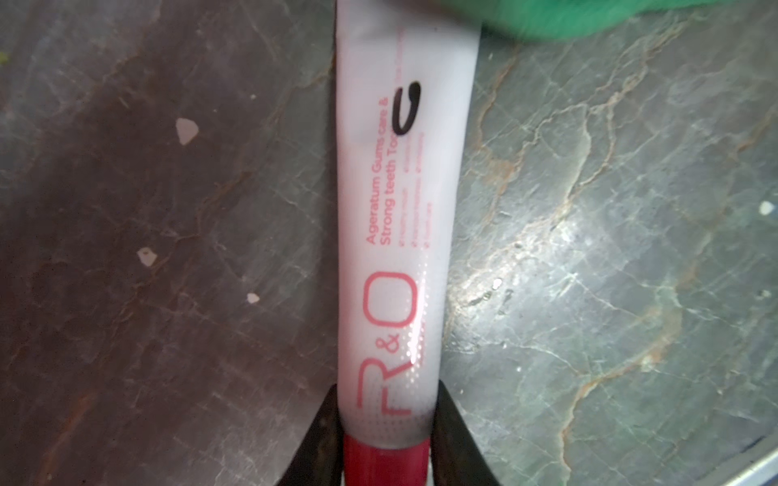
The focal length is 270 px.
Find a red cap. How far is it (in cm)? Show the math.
Position in the image: (384, 459)
Opposite edges: (343, 459), (428, 463)
Size in the image = sqrt((428 - 343)^2 + (463 - 459)^2) = 85 px
Real size: about 2.4 cm
Distance from the camera = focal length * real size / size in the image = 270 * 2.4 / 85 = 7.6 cm
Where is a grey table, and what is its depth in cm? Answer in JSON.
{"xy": [610, 273], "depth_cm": 10.5}
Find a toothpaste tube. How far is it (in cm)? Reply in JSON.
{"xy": [400, 210], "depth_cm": 7.6}
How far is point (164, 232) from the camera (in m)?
0.106
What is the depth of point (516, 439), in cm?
11.4
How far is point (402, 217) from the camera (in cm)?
7.6
